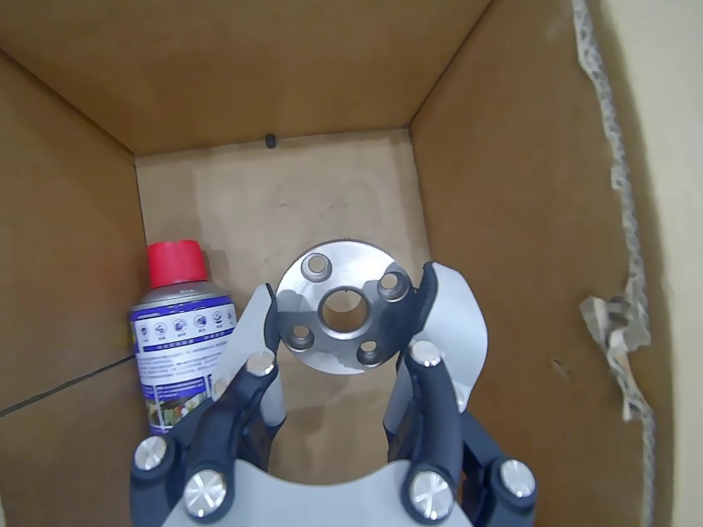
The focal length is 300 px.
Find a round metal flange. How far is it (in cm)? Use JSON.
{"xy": [337, 341], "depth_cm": 11.9}
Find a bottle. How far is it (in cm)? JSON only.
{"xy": [181, 326], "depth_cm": 16.6}
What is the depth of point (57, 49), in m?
0.114
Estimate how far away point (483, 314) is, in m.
0.189
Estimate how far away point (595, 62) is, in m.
0.092
